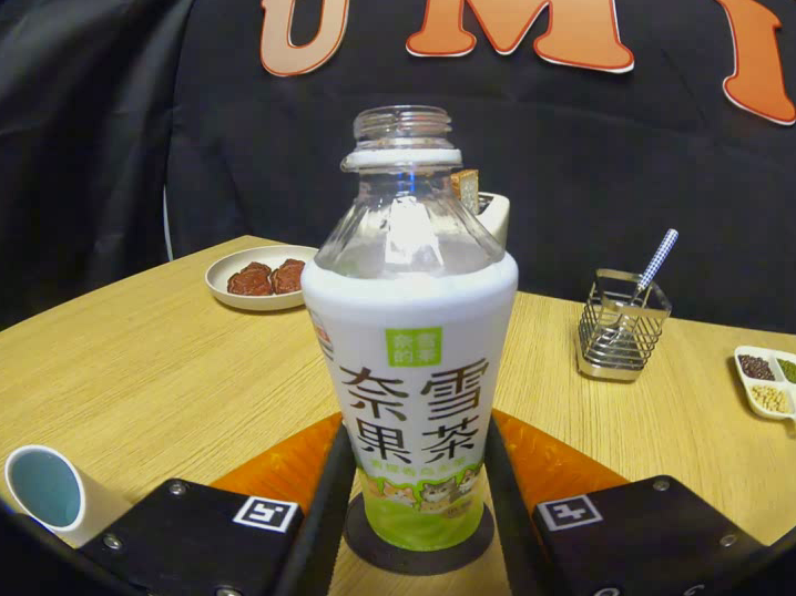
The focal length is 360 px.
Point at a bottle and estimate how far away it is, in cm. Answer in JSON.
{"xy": [409, 273], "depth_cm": 7.9}
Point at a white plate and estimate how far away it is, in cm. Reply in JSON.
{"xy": [276, 254], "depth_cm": 55.7}
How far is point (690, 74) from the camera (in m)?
0.30
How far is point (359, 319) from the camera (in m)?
0.08
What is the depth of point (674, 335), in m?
0.35
